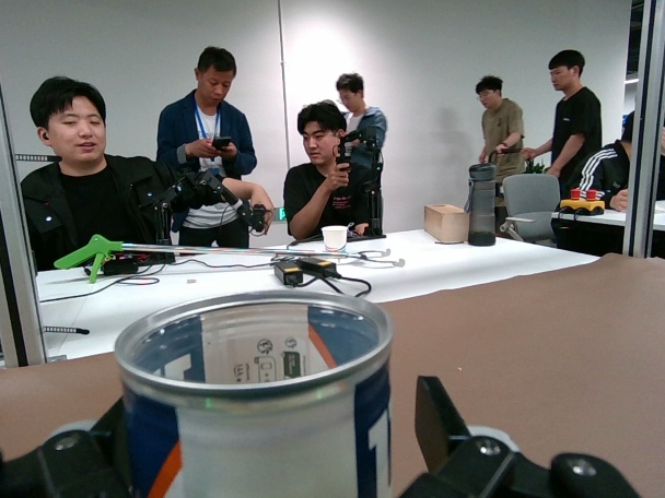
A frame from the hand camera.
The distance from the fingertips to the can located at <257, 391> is 7 cm.
